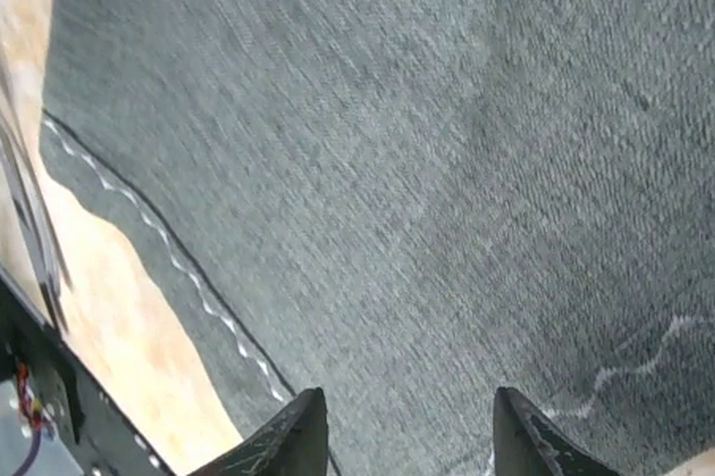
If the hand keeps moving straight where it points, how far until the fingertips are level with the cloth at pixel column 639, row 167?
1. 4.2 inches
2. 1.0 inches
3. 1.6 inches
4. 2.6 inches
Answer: 2
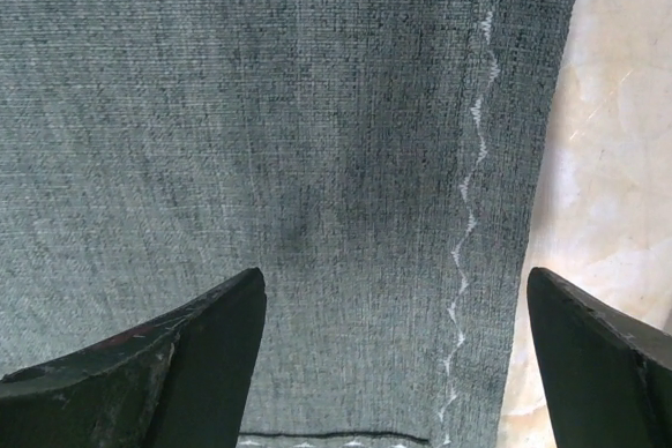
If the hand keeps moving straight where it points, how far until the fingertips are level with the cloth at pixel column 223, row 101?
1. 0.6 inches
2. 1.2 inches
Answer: 2
